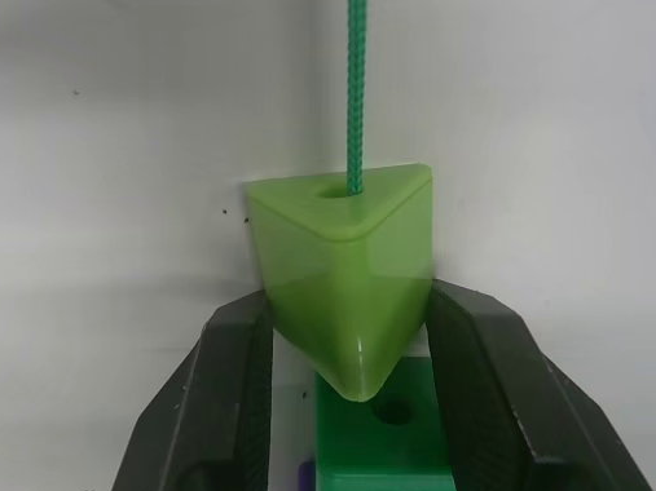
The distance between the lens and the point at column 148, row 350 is 4.3 inches.
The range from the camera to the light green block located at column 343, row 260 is 2.9 inches.
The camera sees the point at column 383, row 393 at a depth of 3.9 inches.
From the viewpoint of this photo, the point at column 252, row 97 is 3.5 inches away.
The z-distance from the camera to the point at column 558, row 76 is 3.5 inches.
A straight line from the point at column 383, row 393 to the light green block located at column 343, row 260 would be 1.5 inches long.
